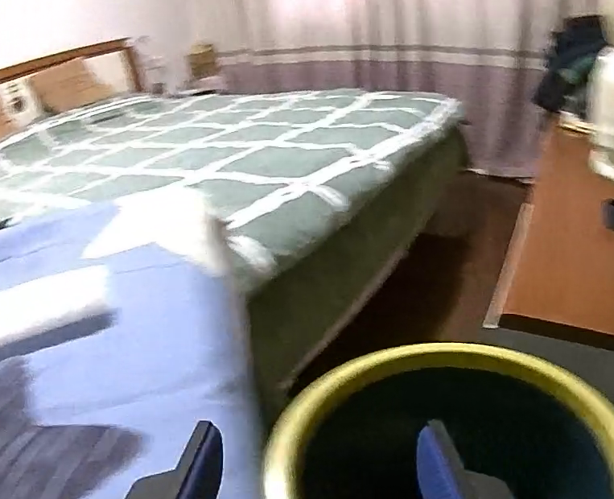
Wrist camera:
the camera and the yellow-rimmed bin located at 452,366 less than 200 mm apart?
no
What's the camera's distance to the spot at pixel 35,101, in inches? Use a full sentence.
Relative to the camera, the spot at pixel 35,101 sits at a depth of 96.7 in.
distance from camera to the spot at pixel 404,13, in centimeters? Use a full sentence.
The spot at pixel 404,13 has a depth from the camera of 277.6 cm.
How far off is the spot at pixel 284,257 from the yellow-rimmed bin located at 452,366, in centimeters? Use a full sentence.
The distance from the yellow-rimmed bin located at 452,366 to the spot at pixel 284,257 is 58.7 cm.
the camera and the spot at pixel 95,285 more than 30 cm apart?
yes
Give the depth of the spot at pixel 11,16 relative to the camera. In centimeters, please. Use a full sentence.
In camera coordinates, the spot at pixel 11,16 has a depth of 228.1 cm.
